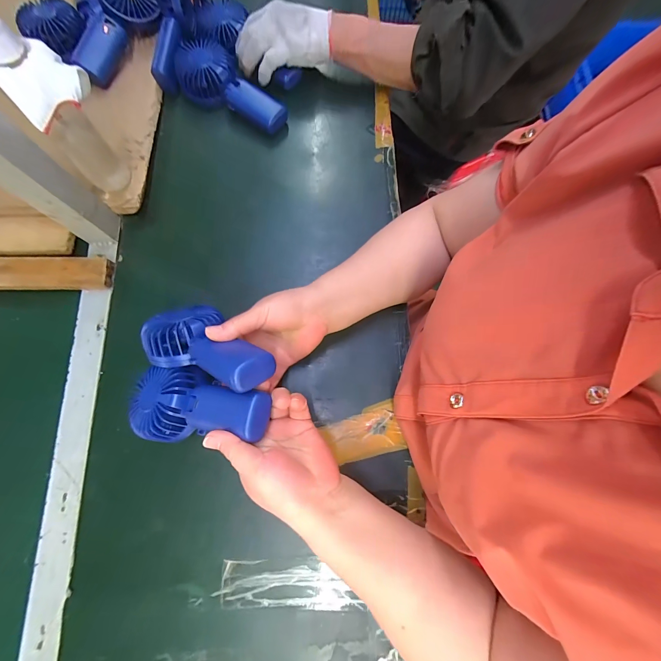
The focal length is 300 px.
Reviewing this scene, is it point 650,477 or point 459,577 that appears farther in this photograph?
point 459,577

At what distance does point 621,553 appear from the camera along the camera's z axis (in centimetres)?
14.6

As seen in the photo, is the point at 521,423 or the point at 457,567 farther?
the point at 457,567

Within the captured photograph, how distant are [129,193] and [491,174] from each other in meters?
0.441

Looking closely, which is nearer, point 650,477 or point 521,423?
point 650,477

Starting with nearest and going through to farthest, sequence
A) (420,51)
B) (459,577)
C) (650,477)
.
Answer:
(650,477) → (459,577) → (420,51)

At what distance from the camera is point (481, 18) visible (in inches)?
15.91

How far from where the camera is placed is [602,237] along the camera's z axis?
0.563ft

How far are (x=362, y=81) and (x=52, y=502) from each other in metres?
0.730

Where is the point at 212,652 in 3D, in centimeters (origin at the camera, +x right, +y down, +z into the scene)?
(-12.3, 33.7, 31.4)

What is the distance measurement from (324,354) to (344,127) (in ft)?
1.200

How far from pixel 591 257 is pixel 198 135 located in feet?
1.768

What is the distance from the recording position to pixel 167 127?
1.559 feet

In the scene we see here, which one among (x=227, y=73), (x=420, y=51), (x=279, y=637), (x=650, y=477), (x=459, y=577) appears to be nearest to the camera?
(x=650, y=477)

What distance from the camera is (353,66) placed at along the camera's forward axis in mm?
464

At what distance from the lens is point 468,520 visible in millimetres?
198

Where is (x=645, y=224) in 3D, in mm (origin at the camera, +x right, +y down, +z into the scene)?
(165, -56, 157)

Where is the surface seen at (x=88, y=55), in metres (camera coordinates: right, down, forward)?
(-0.353, -0.401, 0.437)

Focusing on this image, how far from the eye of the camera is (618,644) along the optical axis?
0.458 ft

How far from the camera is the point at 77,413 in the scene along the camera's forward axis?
37.0 centimetres

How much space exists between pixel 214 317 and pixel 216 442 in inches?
5.57

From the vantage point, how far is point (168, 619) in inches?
12.52

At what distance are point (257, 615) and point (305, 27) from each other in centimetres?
74.0
